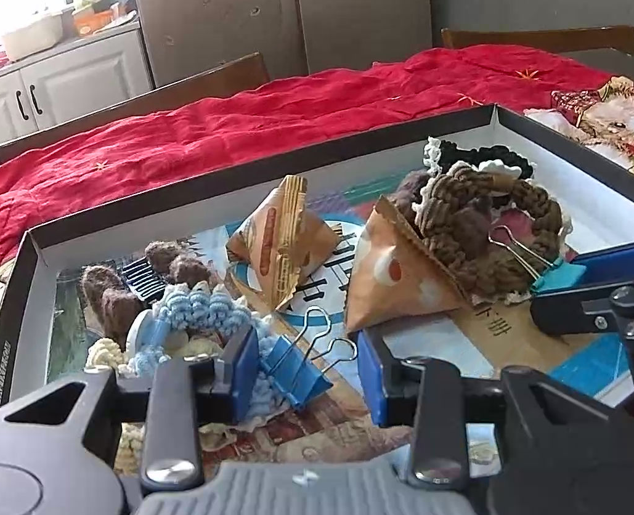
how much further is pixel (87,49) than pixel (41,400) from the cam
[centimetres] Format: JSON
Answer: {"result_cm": 124}
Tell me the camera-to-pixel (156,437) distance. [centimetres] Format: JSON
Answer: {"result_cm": 7}
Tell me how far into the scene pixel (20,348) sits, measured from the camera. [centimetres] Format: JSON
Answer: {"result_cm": 18}
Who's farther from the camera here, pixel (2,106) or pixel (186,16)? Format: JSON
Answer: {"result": "pixel (2,106)"}
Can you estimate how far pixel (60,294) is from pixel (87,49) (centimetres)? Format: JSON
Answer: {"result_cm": 146}
